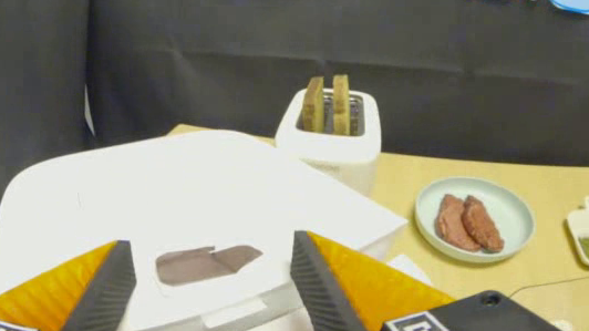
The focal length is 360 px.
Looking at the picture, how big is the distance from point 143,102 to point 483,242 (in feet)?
2.92

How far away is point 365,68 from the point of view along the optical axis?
739 millimetres

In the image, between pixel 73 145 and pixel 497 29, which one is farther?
pixel 73 145

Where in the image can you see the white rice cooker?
[178, 203]

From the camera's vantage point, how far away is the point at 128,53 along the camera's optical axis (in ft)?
2.69

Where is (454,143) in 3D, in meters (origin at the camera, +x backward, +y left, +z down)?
(-0.786, -0.384, -0.038)

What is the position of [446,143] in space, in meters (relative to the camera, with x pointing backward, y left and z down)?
(-0.791, -0.365, -0.040)

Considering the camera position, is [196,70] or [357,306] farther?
[196,70]

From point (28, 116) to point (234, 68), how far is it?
573 mm

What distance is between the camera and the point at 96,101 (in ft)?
3.06

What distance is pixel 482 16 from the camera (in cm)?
61.1

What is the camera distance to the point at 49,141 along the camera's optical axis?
82.0 cm

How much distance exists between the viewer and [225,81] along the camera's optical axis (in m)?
0.81

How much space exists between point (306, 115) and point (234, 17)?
0.40 meters

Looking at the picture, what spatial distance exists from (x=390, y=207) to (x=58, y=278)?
0.57m

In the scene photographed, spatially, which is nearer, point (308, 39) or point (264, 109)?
point (308, 39)

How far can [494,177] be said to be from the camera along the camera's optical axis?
69.2 centimetres

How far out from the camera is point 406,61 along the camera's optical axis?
2.335 ft
